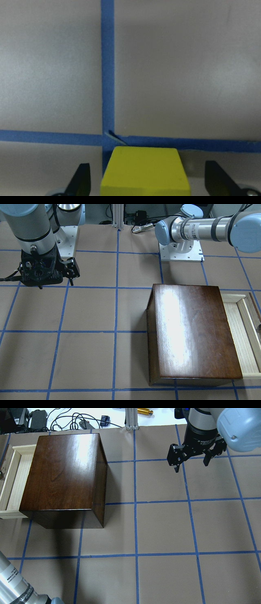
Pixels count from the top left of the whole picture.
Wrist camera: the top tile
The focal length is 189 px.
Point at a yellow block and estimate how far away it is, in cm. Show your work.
Location: (145, 170)
Endpoints: (105, 170), (184, 170)
Apparent size = 184 − 105 = 79 px
Physical size ≈ 5.4 cm
Distance from the camera = focal length × physical size ÷ apparent size = 189 × 5.4 ÷ 79 = 12.9 cm
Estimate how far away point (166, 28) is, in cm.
14.5
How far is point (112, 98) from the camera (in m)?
0.158
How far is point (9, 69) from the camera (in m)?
0.160
